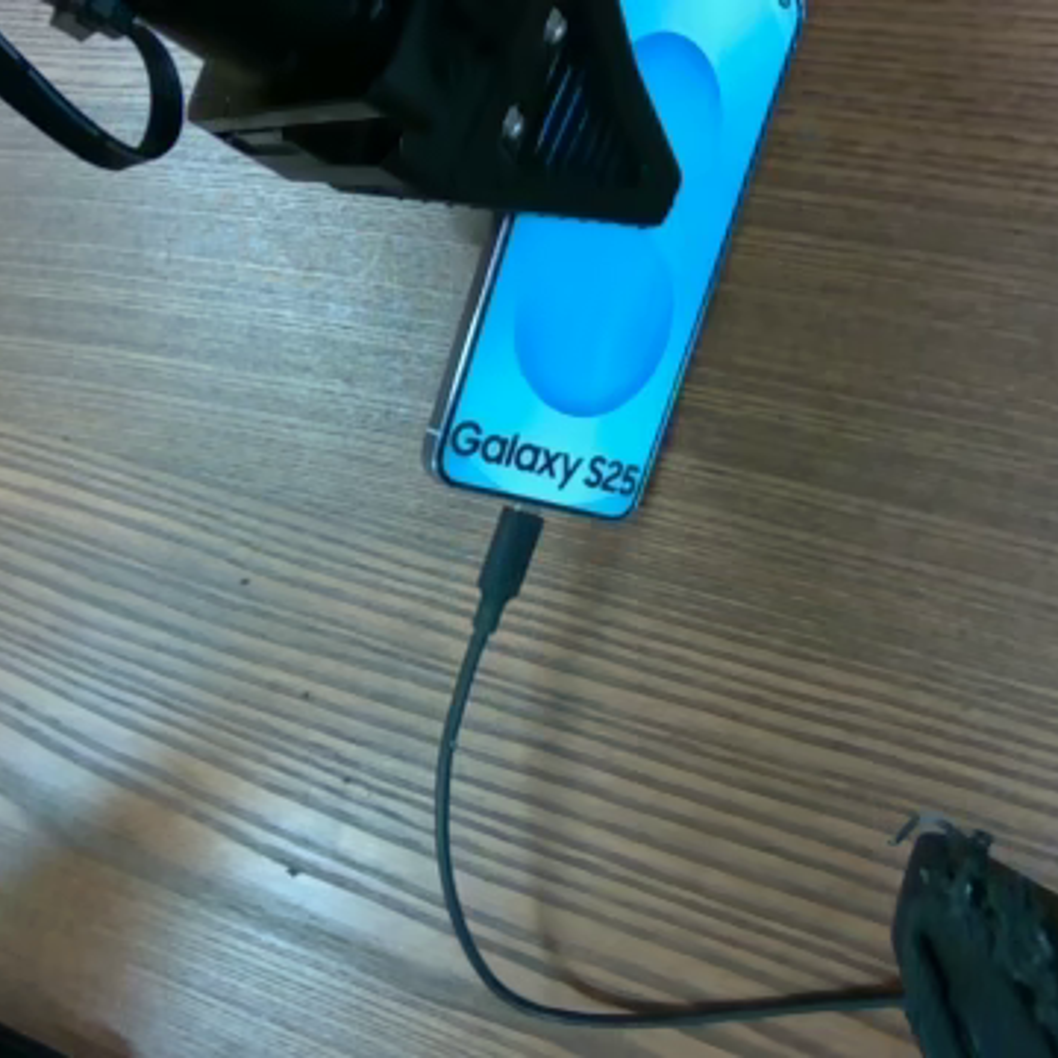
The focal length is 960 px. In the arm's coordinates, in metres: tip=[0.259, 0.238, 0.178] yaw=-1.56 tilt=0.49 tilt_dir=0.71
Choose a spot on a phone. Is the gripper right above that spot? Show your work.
Phone: pixel (556, 398)
Going straight down, the gripper lands at: (659, 613)
Gap right in the picture ≈ -0.029 m
Gap up in the picture ≈ 0.061 m
Picture right, in the arm's axes = (cos(yaw), sin(yaw)) = (cos(-1.56), sin(-1.56)) = (0.011, -1.000)
Picture up, in the arm's axes = (-sin(yaw), cos(yaw)) = (1.000, 0.011)
Move = gap right × picture right + gap up × picture up = -0.029 × (0.011, -1.000) + 0.061 × (1.000, 0.011) = (0.061, 0.030) m
New position = tip + move = (0.259, 0.238) + (0.061, 0.030) = (0.320, 0.268) m
Length of the move = √(0.061² + 0.030²) = 0.068 m
Lined up (within 0.02 m)? 0.068 ≥ 0.02, so no
